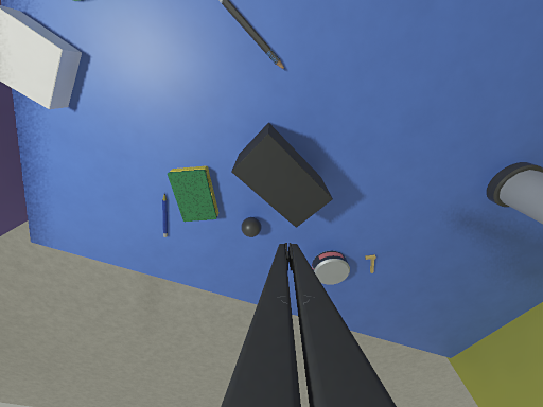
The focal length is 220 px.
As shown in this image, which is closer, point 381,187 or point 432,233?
point 381,187

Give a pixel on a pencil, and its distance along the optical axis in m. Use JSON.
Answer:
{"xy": [251, 32], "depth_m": 0.307}

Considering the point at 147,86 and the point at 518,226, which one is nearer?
the point at 147,86

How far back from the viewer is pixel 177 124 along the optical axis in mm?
376

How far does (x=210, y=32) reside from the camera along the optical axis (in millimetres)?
314

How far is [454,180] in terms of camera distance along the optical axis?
16.99 inches

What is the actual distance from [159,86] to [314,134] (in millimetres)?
266

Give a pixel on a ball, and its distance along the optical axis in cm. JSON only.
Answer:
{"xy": [250, 227], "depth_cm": 43.6}

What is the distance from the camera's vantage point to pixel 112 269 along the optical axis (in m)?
1.67

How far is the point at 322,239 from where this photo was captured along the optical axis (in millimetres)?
502

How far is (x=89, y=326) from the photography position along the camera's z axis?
2026mm

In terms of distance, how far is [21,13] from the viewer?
0.979ft

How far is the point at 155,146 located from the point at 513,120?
634mm

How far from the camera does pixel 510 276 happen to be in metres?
0.57

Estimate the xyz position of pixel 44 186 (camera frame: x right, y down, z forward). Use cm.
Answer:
(-45.3, -3.5, 43.1)

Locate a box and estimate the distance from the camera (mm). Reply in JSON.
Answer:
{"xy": [281, 176], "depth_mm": 324}

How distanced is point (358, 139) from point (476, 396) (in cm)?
91.0

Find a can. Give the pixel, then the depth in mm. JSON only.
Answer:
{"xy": [331, 267], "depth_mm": 498}

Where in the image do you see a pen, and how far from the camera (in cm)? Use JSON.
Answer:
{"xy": [164, 215], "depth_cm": 45.7}

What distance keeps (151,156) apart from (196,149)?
0.09 m

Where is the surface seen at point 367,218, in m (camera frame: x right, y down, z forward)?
(0.211, 0.034, 0.475)

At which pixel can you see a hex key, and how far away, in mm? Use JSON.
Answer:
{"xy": [371, 263], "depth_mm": 531}

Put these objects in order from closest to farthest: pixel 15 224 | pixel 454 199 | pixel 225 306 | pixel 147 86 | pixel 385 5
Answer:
1. pixel 385 5
2. pixel 147 86
3. pixel 454 199
4. pixel 15 224
5. pixel 225 306
